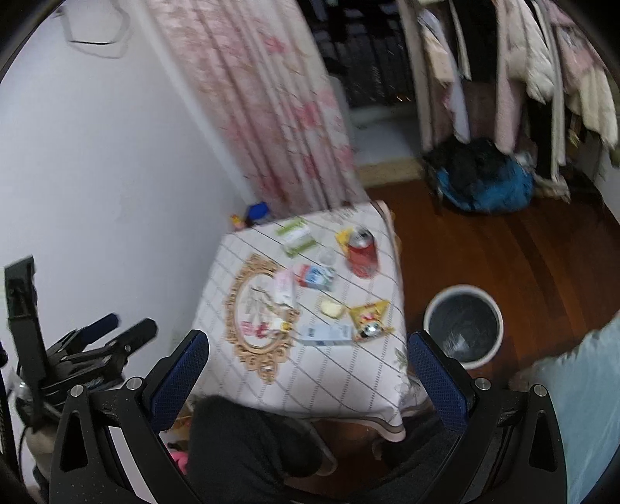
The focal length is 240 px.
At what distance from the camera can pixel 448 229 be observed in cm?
105.9

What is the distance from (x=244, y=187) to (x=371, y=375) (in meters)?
1.416

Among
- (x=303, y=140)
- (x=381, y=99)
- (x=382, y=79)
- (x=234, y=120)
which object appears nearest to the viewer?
(x=234, y=120)

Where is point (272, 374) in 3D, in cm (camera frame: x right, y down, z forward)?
(-7.7, 24.2, 48.1)

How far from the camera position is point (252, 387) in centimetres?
47.5

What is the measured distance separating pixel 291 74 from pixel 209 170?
70.0cm

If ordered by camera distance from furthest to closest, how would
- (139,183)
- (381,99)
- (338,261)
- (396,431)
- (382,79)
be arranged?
(381,99) → (382,79) → (139,183) → (338,261) → (396,431)

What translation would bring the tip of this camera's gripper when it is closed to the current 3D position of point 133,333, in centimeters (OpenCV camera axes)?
(-12.9, 1.5, 0.6)

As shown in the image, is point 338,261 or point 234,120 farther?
point 234,120

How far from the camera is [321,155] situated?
1159 millimetres

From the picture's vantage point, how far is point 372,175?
1542 millimetres

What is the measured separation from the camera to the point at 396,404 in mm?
365

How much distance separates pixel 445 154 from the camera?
1066 mm

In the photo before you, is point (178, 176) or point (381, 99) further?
point (381, 99)

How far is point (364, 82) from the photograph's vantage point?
197.1 centimetres

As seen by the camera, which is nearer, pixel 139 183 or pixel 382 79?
pixel 139 183

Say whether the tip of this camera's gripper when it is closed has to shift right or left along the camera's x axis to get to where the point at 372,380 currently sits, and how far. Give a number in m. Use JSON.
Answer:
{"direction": "right", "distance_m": 0.121}

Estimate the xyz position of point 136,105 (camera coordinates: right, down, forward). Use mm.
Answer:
(-763, -702, 672)

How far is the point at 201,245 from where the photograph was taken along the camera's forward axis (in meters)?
1.105

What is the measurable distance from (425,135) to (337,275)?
44.13 inches

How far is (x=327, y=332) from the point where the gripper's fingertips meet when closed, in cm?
35.6

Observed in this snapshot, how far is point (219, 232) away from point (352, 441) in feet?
3.911

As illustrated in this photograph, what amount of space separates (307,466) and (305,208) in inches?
48.52

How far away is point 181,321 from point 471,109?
71.26 inches

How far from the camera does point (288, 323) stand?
1.790 ft

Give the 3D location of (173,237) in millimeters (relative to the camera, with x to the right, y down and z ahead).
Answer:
(-592, -113, 930)

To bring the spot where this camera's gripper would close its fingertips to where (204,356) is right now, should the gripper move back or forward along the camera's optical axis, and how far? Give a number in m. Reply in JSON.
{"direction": "back", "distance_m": 0.026}
